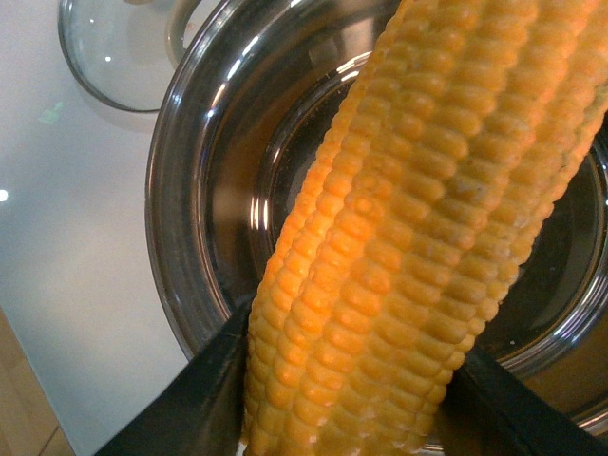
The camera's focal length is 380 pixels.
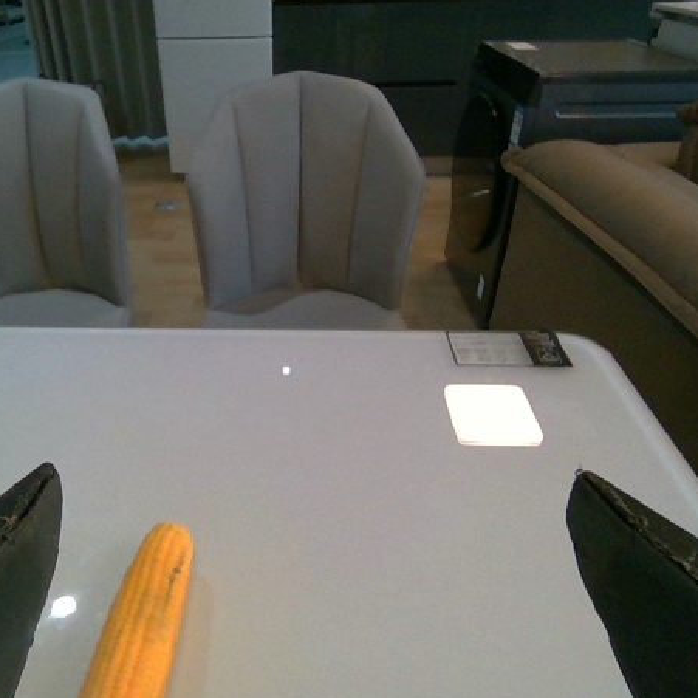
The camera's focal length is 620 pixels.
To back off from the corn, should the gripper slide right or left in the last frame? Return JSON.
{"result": "right"}
